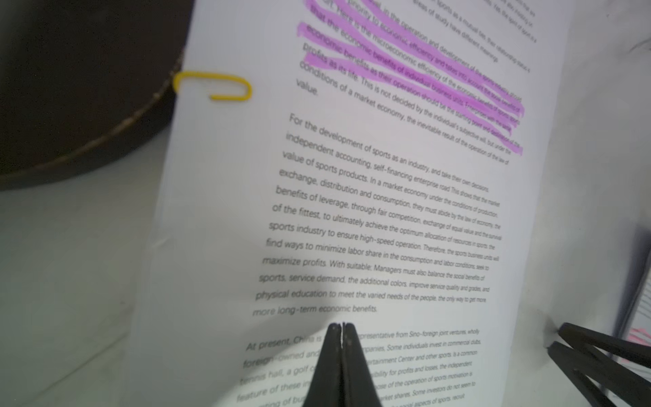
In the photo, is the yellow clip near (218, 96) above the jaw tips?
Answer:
yes
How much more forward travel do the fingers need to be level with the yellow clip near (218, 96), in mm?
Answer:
19
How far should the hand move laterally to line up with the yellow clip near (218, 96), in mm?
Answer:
39 left
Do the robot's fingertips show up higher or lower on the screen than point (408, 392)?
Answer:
higher
